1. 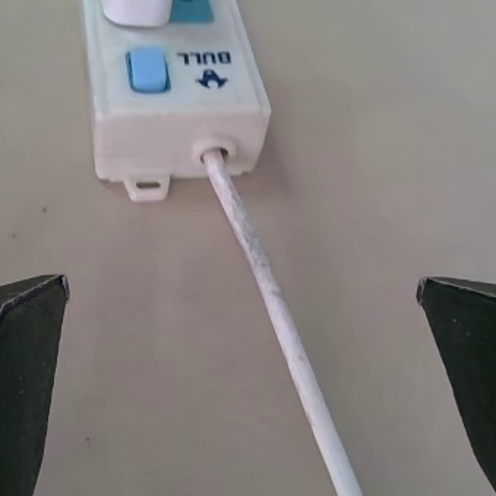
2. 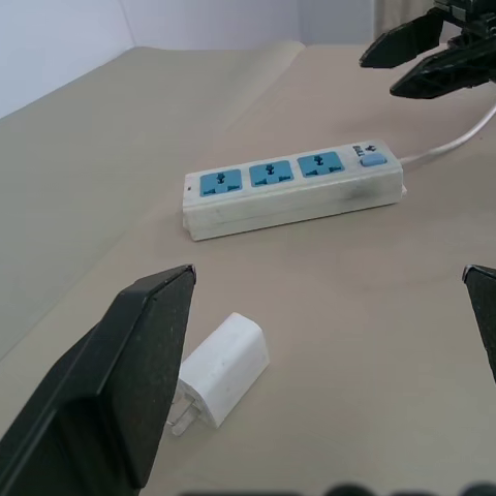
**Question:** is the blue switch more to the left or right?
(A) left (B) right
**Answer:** B

